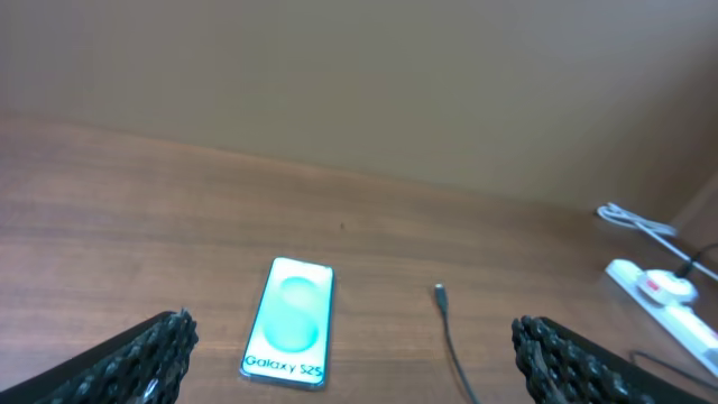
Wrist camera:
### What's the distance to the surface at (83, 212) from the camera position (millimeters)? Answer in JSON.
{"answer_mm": 392}

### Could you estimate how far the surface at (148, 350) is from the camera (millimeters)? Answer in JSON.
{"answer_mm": 80}

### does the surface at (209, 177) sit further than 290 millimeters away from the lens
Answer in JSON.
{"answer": true}

